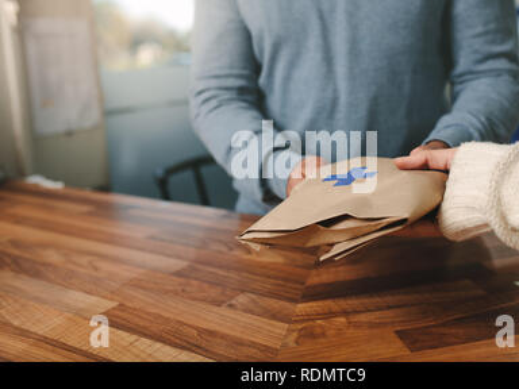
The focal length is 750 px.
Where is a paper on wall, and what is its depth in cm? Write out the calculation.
Location: (61, 74)
Opposite edges: (53, 18), (69, 131)
Size in the image = sqrt((69 - 53)^2 + (131 - 18)^2) = 114 px
Physical size: about 31.3 cm
Distance from the camera = focal length * physical size / size in the image = 750 * 31.3 / 114 = 205.9 cm
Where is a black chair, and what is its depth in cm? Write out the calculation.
Location: (180, 168)
Opposite edges: (156, 181), (214, 162)
Size in the image = sqrt((214 - 156)^2 + (181 - 162)^2) = 61 px
Physical size: about 14.7 cm
Distance from the camera = focal length * physical size / size in the image = 750 * 14.7 / 61 = 180.7 cm
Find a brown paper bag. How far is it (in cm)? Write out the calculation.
Location: (349, 207)
Opposite edges: (238, 237), (446, 177)
Size in the image = sqrt((446 - 238)^2 + (237 - 177)^2) = 216 px
Physical size: about 25.9 cm
Distance from the camera = focal length * physical size / size in the image = 750 * 25.9 / 216 = 89.9 cm
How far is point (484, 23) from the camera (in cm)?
131.4
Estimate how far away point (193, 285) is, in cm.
102.8
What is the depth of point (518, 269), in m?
1.045
